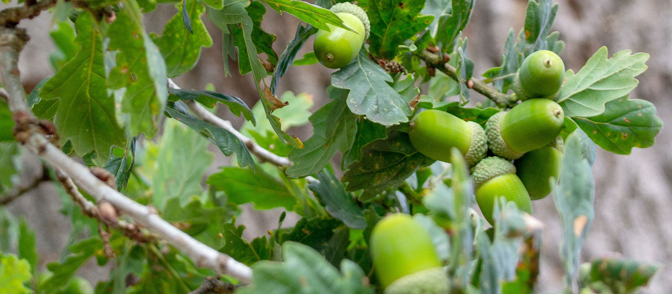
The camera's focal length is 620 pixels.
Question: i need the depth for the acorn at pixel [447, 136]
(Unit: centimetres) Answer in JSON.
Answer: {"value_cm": 21.4}

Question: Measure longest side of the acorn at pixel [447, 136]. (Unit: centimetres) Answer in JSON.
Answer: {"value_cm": 2.8}

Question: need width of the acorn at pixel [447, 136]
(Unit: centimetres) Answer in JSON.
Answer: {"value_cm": 1.6}

